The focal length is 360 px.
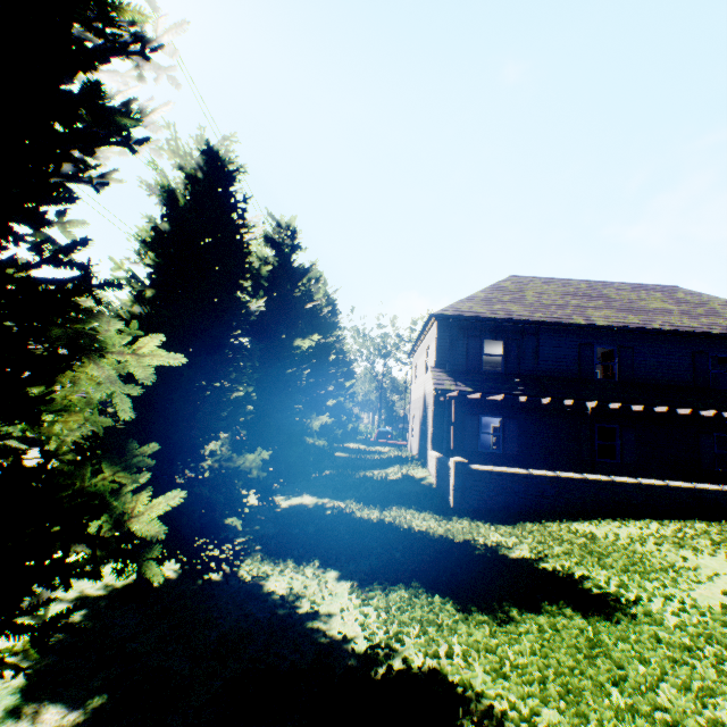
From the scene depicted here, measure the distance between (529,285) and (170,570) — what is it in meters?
20.8

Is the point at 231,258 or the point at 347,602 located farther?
the point at 231,258

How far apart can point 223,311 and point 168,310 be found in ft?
4.00

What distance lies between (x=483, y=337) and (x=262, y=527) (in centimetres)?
1191

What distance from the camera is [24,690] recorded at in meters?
4.27

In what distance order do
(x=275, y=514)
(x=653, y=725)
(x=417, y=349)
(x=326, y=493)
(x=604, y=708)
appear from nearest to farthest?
(x=653, y=725) < (x=604, y=708) < (x=275, y=514) < (x=326, y=493) < (x=417, y=349)

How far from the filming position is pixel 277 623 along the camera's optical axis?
19.4 ft

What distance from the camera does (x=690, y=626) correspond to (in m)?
4.99

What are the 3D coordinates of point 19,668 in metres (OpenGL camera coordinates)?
(-3.21, -2.85, -3.40)

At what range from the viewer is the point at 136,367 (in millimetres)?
2955

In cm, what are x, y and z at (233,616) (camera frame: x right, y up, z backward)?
(-218, -423, -609)

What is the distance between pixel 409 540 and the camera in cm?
902

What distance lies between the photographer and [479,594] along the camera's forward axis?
6152 millimetres

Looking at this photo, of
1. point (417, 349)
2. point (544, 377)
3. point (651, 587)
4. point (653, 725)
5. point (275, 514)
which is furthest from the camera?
point (417, 349)

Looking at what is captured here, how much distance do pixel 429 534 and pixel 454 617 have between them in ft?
13.3

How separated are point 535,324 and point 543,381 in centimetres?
256

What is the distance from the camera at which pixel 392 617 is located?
555 cm

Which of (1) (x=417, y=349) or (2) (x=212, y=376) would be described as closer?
(2) (x=212, y=376)

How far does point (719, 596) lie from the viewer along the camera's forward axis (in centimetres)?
577

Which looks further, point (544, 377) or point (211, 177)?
point (544, 377)

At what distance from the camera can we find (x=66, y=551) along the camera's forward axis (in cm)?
229

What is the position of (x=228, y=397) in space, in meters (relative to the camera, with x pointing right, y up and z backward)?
(-2.81, -0.70, -7.59)

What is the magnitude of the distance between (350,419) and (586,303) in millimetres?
22096
